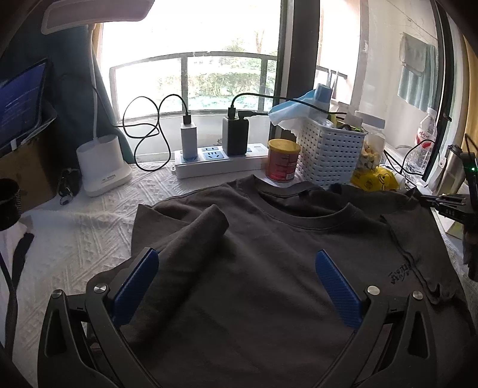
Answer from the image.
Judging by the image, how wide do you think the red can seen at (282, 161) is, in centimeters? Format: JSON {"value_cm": 5.0}
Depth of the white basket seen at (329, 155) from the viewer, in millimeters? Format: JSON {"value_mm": 256}
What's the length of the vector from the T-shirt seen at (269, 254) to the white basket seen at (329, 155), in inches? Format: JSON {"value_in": 7.1}
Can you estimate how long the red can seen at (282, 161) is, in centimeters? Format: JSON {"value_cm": 7.6}
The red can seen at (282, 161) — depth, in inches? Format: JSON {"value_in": 11.4}
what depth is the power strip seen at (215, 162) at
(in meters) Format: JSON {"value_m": 0.311}
